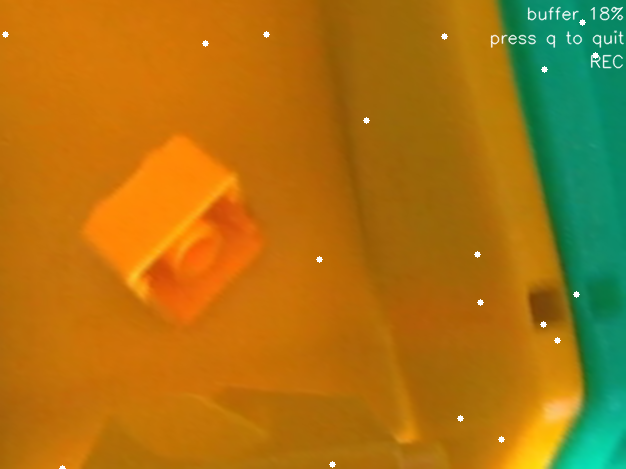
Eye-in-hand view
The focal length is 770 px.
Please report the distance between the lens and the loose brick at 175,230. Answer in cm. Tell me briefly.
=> 16.2 centimeters.
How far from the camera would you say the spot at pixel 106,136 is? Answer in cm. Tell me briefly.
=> Somewhere near 19.2 centimeters.
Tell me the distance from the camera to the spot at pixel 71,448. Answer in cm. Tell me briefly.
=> 18.2 centimeters.
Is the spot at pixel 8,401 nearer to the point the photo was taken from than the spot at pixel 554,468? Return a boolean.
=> False
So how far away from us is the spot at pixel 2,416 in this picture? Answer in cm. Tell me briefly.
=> I'd say 18.0 centimeters.
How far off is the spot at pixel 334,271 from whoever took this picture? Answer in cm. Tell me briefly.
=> That's 19.9 centimeters.
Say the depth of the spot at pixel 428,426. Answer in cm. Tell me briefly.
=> The camera is 17.9 centimeters from the spot at pixel 428,426.
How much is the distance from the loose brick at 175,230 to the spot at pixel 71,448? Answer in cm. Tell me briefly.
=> Looks like 6.3 centimeters.
